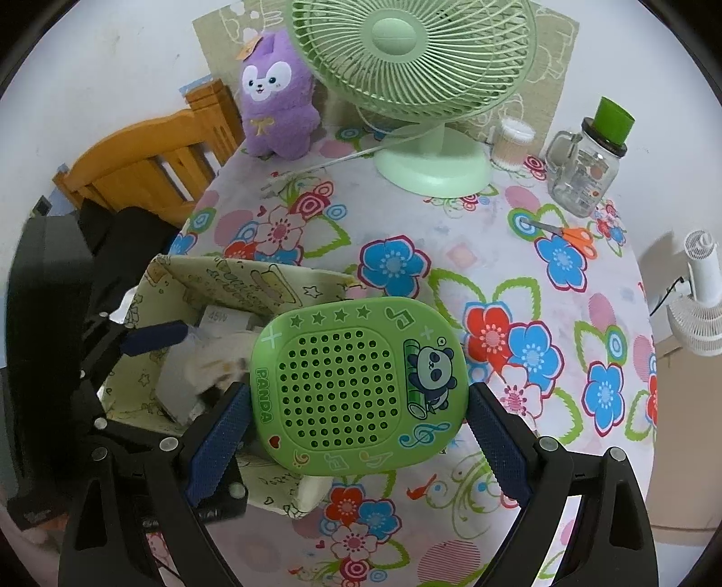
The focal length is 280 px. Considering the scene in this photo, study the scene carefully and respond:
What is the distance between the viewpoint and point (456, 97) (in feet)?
0.57

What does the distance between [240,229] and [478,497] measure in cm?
40.2

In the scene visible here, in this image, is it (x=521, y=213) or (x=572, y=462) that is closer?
(x=572, y=462)

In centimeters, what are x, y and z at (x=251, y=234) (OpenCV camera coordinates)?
(-13.7, -9.5, 32.6)

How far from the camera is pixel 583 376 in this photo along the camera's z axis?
0.713 ft

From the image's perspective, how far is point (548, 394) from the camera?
0.22m

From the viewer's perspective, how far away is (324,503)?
198 mm

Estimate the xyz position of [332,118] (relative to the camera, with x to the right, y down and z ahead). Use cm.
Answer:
(-4.6, -33.8, 40.8)

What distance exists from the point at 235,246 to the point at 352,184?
173 mm

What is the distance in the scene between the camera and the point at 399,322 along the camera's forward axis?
112 millimetres

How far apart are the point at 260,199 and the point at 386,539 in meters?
0.42

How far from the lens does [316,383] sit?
4.22 inches

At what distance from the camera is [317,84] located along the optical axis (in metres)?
0.34

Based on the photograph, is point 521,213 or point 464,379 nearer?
point 464,379

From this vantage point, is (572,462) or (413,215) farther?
(413,215)

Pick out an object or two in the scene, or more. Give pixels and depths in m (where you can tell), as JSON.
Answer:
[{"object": "floral tablecloth", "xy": [451, 253], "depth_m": 0.289}, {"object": "green panda speaker", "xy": [357, 384], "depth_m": 0.106}, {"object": "green desk fan", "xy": [415, 68]}, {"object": "purple plush toy", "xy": [278, 100], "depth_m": 0.298}, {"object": "glass mug jar", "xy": [582, 176]}]

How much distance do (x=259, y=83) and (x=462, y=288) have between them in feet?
1.28

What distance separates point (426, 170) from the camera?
0.32 metres
